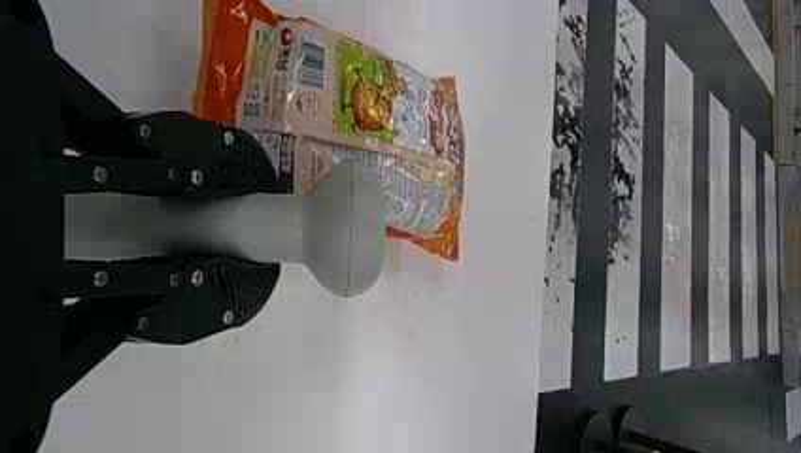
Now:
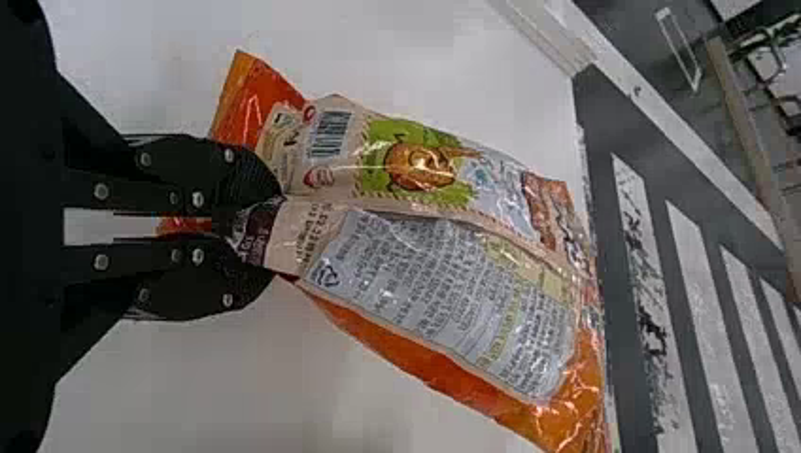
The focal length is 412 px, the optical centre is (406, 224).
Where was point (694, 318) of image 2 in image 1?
[665, 165]
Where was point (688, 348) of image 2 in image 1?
[652, 192]
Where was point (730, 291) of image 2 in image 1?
[706, 138]
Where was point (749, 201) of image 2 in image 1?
[756, 40]
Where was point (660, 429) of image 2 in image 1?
[611, 260]
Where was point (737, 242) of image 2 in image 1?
[728, 87]
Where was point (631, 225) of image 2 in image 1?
[623, 73]
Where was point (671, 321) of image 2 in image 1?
[642, 168]
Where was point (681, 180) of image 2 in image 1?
[687, 18]
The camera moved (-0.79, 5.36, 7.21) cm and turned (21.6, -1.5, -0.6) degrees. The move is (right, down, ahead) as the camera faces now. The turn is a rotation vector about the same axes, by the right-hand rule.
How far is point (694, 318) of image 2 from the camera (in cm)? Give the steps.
Same point in image 1: (665, 165)
Lens distortion: small
With the camera's turn undone = (665, 165) rotated by (-21.6, 1.5, 0.6) degrees = (685, 326)
Shift in x = 685 − 694 = -9 px, too small to triangulate
Estimated depth ≈ 258.6 cm
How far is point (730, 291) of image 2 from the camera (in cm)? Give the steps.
Same point in image 1: (706, 138)
Lens distortion: small
With the camera's turn undone = (706, 138) rotated by (-21.6, 1.5, 0.6) degrees = (721, 298)
Shift in x = 721 − 730 = -9 px, too small to triangulate
Estimated depth ≈ 321.0 cm
